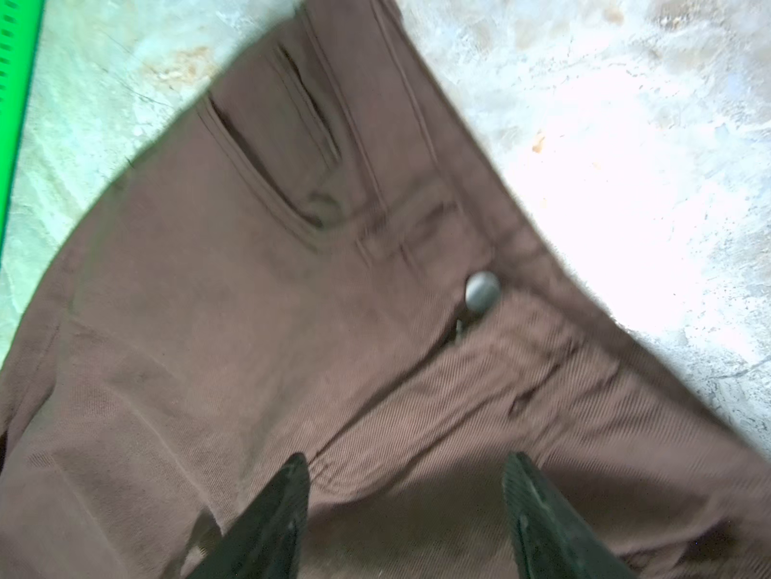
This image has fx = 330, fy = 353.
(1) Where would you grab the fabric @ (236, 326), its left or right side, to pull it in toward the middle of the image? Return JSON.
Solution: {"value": "right"}
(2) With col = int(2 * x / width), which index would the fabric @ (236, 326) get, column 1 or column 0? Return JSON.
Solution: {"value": "column 0"}
